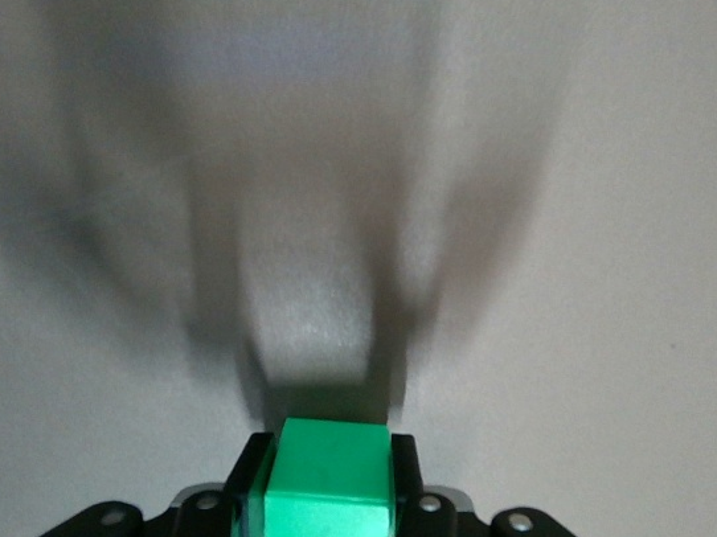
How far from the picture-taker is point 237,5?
0.12 m

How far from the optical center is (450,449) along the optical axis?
0.577 ft

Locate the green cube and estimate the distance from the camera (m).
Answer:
(326,519), 0.129 m

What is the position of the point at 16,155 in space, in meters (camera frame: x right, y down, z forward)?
(-0.082, -0.027, 0.124)

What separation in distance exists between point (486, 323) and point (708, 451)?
10.8 cm

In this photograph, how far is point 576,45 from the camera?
0.12m

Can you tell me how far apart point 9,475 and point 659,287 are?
8.67 inches

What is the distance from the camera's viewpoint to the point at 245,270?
14.1cm

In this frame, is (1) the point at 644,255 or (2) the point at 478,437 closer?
(1) the point at 644,255

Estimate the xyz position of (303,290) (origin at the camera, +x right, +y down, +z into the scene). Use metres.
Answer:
(-0.015, 0.006, 0.145)

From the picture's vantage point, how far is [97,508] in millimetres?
108

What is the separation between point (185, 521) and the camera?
0.11m

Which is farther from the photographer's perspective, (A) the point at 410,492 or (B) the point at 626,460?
(B) the point at 626,460

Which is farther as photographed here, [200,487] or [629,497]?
[629,497]

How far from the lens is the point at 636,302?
0.499 feet

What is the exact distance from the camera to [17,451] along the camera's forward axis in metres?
0.17

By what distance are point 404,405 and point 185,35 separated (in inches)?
4.79

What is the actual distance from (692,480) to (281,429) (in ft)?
0.52
